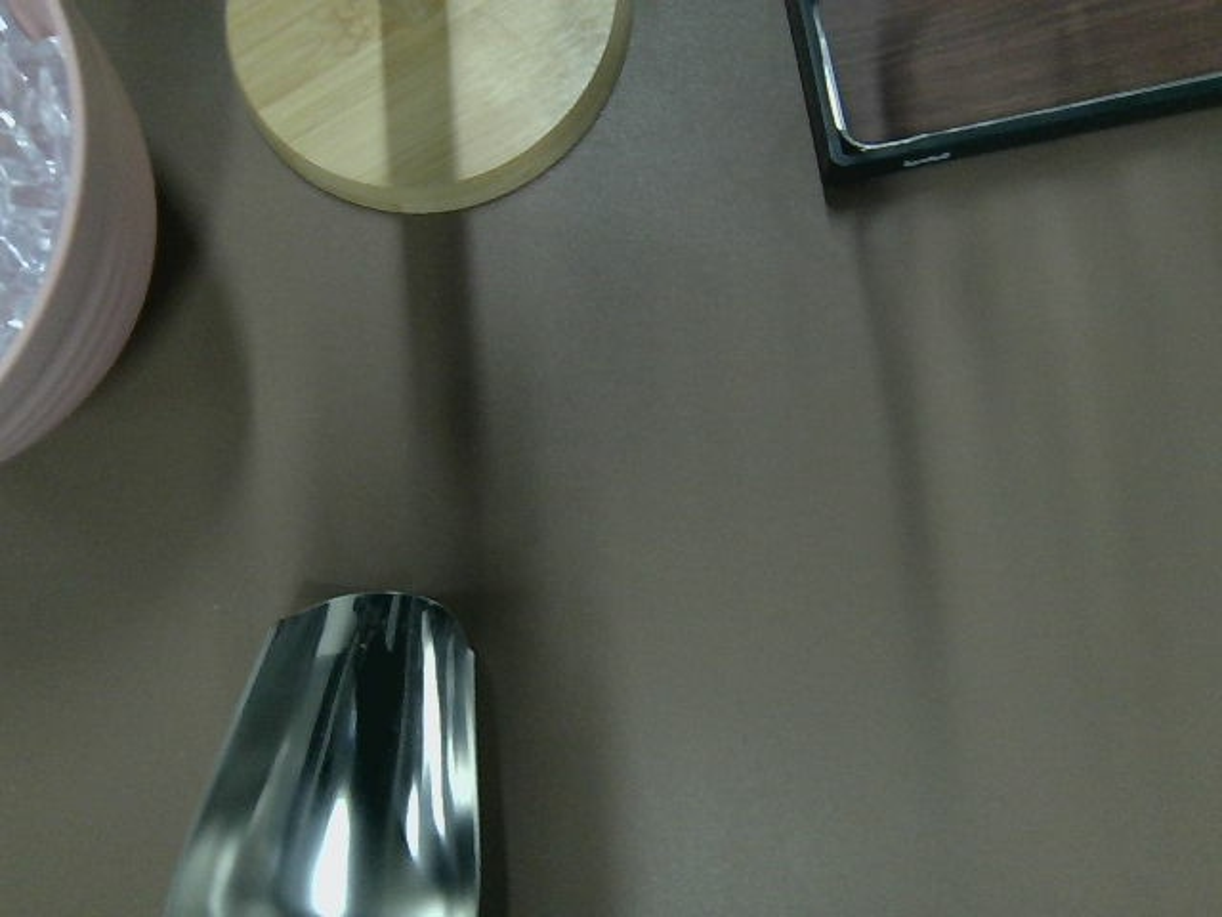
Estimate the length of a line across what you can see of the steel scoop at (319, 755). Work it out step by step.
Real size ≈ 8.3 cm
Edge pixels: (222, 755), (474, 755)
Size in the image = 474 - 222 = 252 px
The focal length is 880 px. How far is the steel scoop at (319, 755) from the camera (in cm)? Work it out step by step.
Distance = focal length × real size / size in the image = 880 × 8.3 / 252 = 29.0 cm
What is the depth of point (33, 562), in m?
0.325
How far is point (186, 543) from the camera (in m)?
0.322
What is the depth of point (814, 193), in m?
0.314
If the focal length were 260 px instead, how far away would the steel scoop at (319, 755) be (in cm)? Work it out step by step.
Distance = focal length × real size / size in the image = 260 × 8.3 / 252 = 8.6 cm
